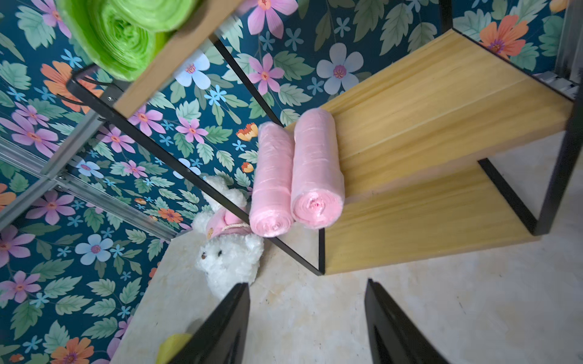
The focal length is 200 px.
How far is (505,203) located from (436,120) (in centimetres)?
17.5

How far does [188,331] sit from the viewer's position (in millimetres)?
462

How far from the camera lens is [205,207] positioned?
28.32 inches

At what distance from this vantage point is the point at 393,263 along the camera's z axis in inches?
12.00

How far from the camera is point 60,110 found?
483mm

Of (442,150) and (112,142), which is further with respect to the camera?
(112,142)

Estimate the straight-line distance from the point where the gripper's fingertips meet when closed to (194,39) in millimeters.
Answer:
141

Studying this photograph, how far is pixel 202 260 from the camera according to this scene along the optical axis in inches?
15.89

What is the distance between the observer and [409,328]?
5.9 centimetres

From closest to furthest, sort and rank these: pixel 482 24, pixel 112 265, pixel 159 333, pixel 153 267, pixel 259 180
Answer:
1. pixel 259 180
2. pixel 482 24
3. pixel 159 333
4. pixel 112 265
5. pixel 153 267

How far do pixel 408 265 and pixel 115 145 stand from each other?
2.405ft

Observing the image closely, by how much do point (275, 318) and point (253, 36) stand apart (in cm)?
47.2

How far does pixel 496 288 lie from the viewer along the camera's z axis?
233mm

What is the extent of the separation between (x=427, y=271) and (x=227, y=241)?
350 mm

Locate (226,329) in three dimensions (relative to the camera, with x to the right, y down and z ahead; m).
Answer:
(-0.024, 0.046, 0.066)

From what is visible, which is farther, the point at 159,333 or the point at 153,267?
the point at 153,267

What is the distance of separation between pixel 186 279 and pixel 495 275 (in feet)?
2.221

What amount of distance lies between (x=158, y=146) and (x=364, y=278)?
31.7 cm

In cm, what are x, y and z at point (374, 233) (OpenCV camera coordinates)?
(12.4, 8.8, 34.4)

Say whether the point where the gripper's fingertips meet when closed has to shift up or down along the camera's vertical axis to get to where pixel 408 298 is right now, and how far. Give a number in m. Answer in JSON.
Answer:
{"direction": "down", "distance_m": 0.101}

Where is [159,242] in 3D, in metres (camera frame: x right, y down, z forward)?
(-0.568, 0.244, 0.815)

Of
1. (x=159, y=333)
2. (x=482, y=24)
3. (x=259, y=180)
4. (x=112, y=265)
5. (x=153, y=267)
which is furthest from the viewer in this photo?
(x=153, y=267)

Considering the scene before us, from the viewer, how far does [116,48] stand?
13.8 cm

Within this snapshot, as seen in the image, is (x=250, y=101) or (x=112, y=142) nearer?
(x=250, y=101)

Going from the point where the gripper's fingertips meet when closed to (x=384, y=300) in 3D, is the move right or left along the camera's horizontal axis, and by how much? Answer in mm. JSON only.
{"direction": "right", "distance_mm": 25}

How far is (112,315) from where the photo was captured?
0.640 meters

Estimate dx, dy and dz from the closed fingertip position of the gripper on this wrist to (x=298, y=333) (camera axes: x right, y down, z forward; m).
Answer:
(-0.009, 0.183, 0.232)
